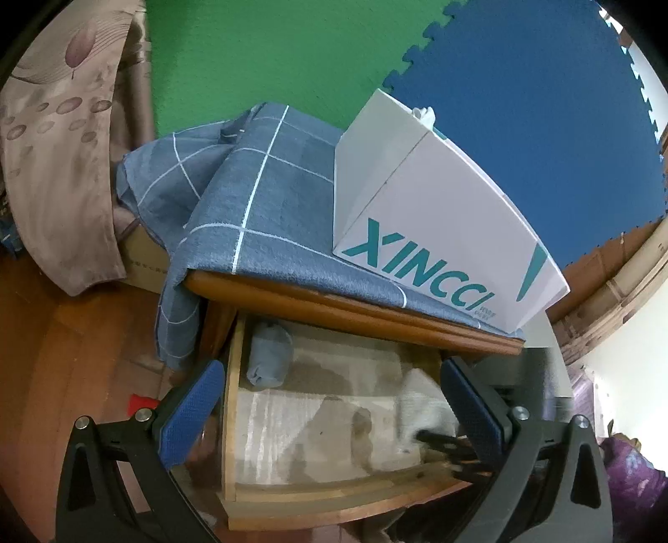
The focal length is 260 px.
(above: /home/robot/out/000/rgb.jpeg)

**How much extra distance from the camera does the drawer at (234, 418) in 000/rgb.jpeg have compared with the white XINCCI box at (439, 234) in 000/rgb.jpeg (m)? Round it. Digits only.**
0.05

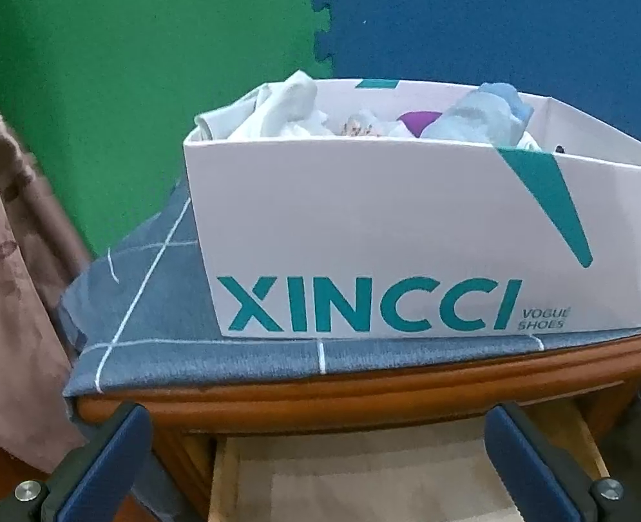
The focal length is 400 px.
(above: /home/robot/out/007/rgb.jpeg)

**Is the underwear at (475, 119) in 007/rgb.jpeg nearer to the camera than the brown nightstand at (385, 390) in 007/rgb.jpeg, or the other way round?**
brown nightstand

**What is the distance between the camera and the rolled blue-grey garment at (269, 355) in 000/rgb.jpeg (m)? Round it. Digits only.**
0.31

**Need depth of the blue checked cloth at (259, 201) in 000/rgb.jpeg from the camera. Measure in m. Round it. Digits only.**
0.19

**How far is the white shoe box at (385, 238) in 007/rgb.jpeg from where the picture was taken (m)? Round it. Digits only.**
0.18

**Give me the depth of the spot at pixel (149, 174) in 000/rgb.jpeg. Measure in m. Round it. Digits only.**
0.33

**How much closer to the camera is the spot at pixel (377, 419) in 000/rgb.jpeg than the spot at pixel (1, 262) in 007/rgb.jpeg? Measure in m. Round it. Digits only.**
0.08

